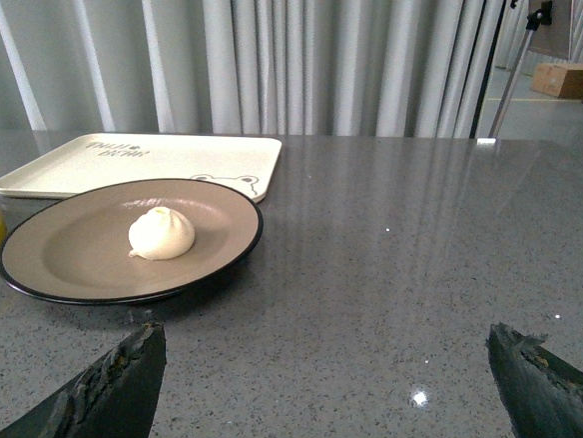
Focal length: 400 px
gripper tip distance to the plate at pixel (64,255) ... 13 in
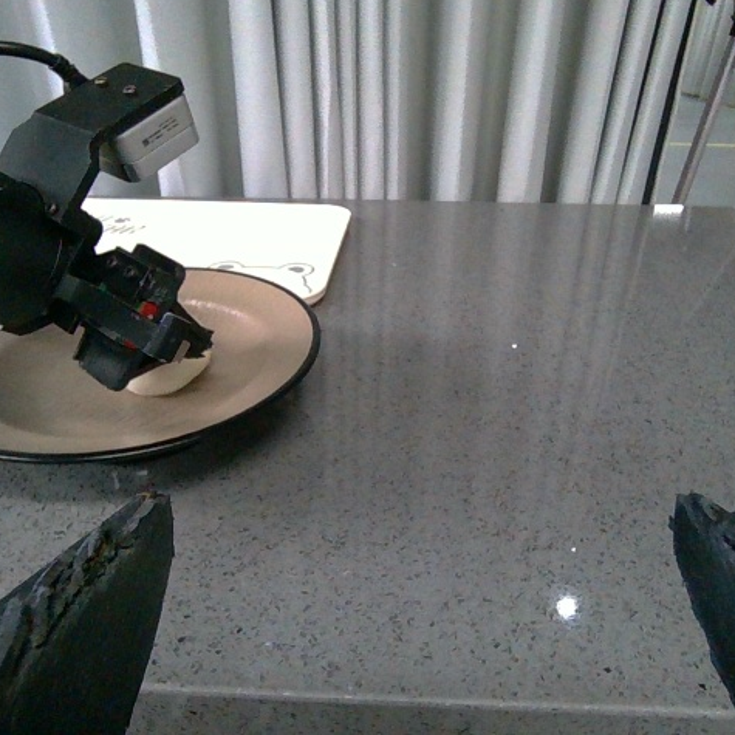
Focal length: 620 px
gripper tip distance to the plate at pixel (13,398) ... 12 in
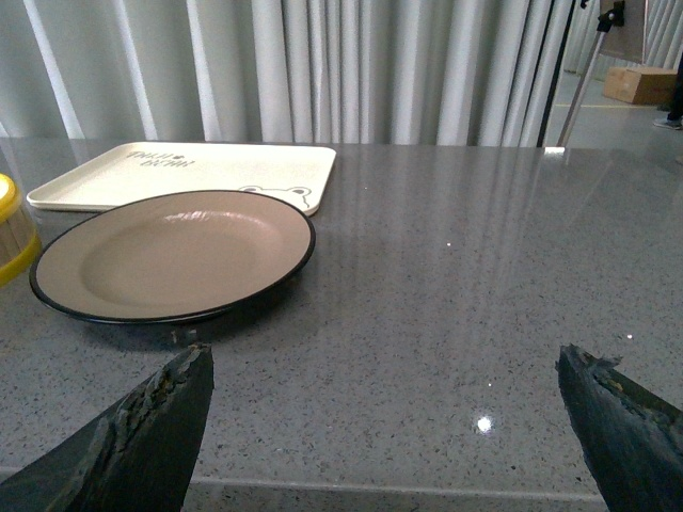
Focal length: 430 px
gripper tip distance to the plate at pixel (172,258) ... 13 in
